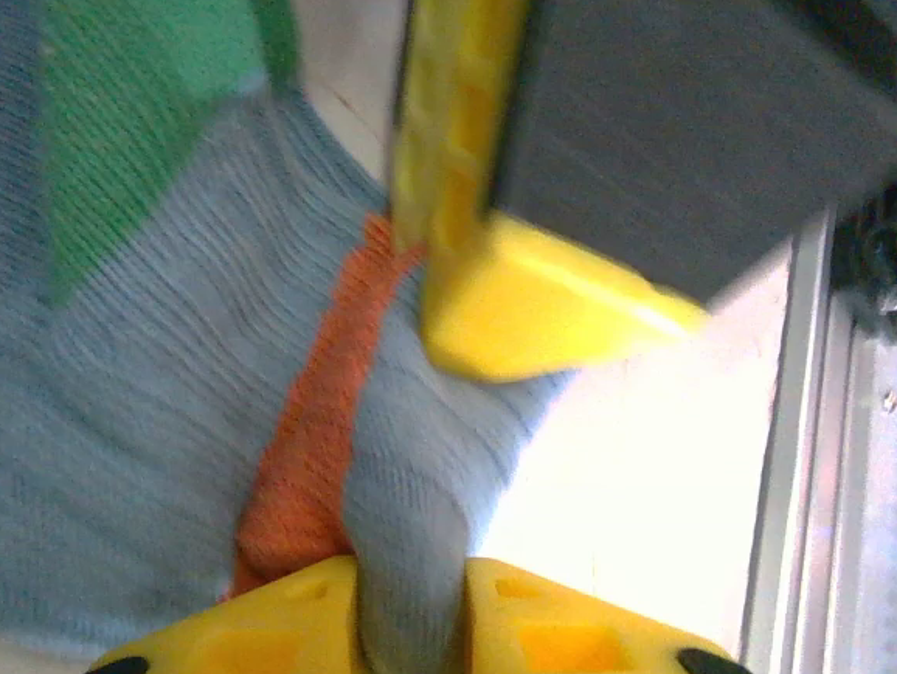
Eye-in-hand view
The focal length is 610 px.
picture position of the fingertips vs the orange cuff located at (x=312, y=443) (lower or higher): lower
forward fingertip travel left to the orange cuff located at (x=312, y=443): 0.4 inches
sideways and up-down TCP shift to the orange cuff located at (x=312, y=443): left 0.6 inches, up 0.8 inches
